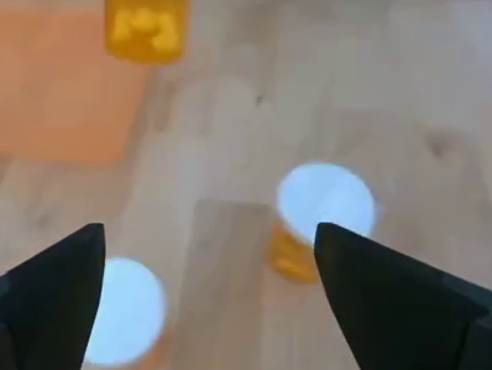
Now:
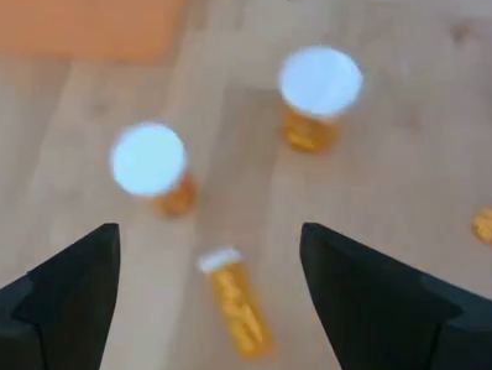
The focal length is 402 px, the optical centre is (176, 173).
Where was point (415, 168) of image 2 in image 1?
hidden
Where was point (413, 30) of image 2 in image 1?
[392, 142]
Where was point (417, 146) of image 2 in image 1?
hidden
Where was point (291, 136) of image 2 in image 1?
[280, 262]
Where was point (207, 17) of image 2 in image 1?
[170, 118]
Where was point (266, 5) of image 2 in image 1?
[235, 108]
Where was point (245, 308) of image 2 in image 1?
out of view
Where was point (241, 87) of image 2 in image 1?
[214, 199]
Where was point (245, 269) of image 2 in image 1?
out of view
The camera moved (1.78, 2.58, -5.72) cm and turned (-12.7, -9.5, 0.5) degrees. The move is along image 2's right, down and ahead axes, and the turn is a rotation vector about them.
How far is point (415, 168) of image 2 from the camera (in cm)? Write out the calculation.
Match in image 1: hidden, so can't triangulate
Depth ≈ 26.5 cm
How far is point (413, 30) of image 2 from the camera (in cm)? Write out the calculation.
Match in image 1: (392, 142)
Lens distortion: small
Corrected for the turn = (392, 142) rotated by (12.7, 9.5, -0.5) degrees = (500, 37)
Disparity in x = 500 - 413 = 87 px
Pixels from centre = 500 - 176 = 324 px
Depth = (focal length × move right - pixels from centre × move ahead) / disparity = (402 × 1.78 - 324 × (-5.72)) / 87 = (715.56 - (-1853.28)) / 87 = 2568.84 / 87 = 29.5 cm
